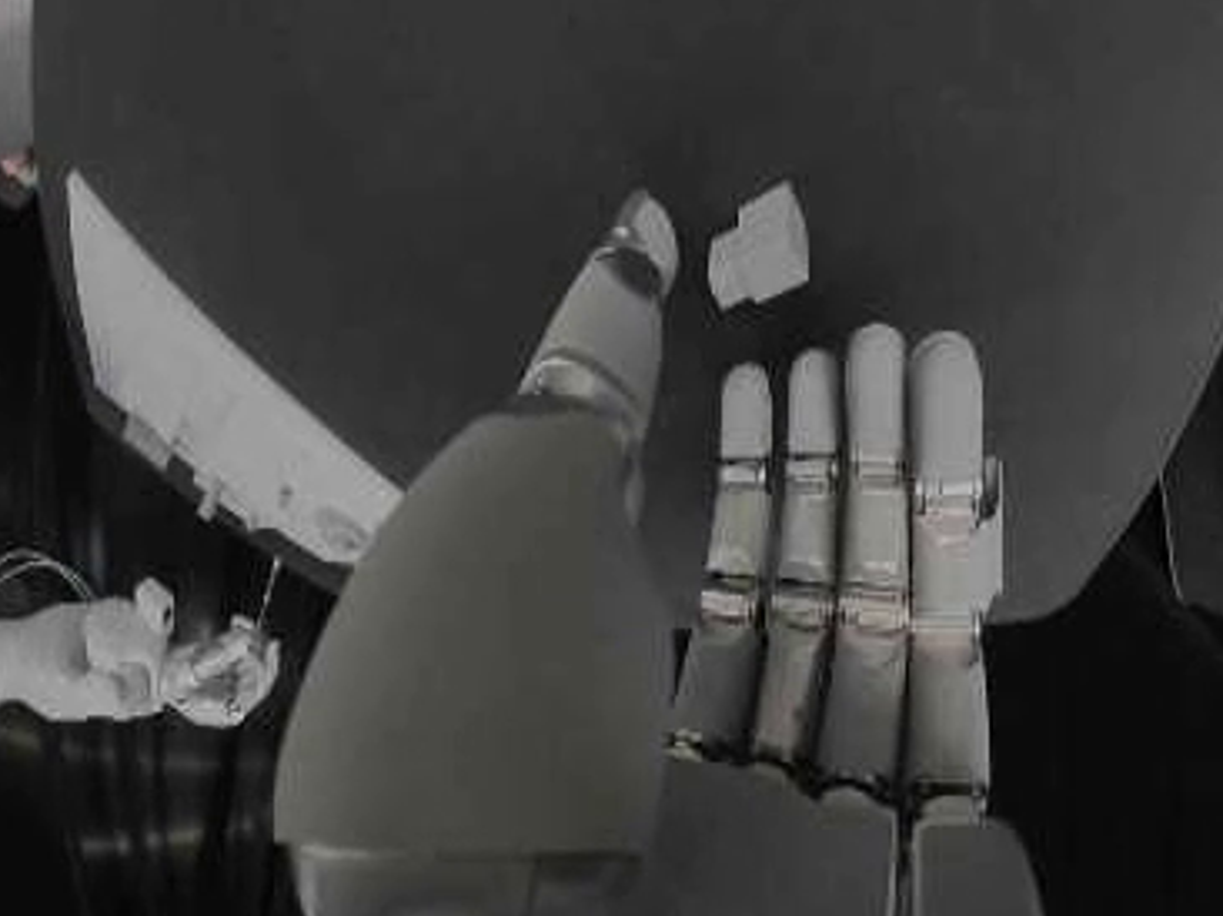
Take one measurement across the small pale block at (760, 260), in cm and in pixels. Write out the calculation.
Physical span ≈ 2.4 cm
Edge pixels: (739, 211), (775, 294)
Span in pixels = √((775 − 739)² + (294 − 211)²) = 90 px
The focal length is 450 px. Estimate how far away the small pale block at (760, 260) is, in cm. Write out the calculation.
Distance from the camera = focal length × physical span ÷ span in pixels = 450 × 2.4 ÷ 90 = 12.0 cm
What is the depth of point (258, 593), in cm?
132.5
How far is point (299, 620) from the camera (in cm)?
141.6
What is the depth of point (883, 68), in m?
0.084
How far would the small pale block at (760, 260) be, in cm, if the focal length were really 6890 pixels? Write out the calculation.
Distance from the camera = focal length × physical span ÷ span in pixels = 6890 × 2.4 ÷ 90 = 183.7 cm
